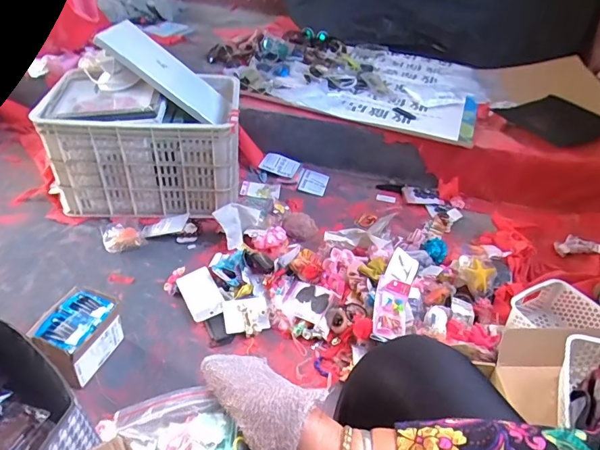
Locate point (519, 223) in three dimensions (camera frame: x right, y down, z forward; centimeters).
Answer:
(70.5, -0.5, 137.3)

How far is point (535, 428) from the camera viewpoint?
1.047 ft

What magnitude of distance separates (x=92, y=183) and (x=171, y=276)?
1.231 ft

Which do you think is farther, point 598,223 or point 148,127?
point 598,223

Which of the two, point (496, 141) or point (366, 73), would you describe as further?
point (366, 73)

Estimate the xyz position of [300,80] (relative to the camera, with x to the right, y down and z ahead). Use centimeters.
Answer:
(0.1, -59.9, 177.8)

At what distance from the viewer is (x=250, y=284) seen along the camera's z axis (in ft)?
3.521

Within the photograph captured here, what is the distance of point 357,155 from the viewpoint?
61.01 inches

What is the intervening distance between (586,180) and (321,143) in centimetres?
87.1

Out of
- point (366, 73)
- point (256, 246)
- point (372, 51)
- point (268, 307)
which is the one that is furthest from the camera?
point (372, 51)

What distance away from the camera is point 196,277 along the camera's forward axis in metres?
1.063

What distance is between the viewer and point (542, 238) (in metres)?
1.375

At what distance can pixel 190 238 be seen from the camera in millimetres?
1216

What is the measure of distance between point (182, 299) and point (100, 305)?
0.713ft

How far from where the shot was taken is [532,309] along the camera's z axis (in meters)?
1.069

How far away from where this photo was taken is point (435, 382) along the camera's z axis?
415mm

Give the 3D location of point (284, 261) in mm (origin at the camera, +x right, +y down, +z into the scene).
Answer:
(-39, 92, 1090)

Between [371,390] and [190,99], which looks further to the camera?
[190,99]

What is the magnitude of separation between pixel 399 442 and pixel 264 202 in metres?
1.060

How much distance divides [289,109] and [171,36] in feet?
3.299

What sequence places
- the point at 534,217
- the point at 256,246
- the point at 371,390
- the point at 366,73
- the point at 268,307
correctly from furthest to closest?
the point at 366,73 → the point at 534,217 → the point at 256,246 → the point at 268,307 → the point at 371,390

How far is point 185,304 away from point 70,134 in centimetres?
53.0

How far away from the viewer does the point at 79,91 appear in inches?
47.34
